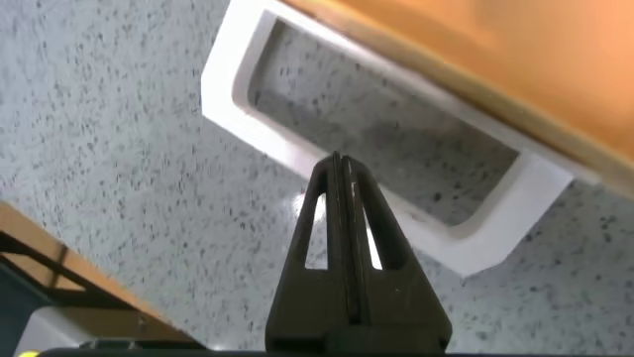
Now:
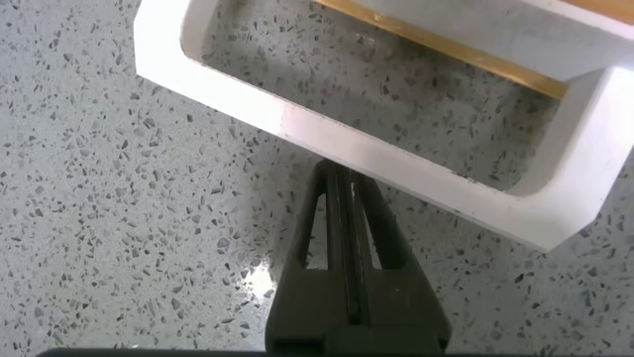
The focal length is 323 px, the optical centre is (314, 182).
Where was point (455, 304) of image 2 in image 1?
out of view
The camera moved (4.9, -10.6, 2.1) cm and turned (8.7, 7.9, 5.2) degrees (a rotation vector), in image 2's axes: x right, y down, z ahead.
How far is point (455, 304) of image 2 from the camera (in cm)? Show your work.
Match in image 1: out of view, so can't triangulate
Depth by eye ≈ 13.2 cm
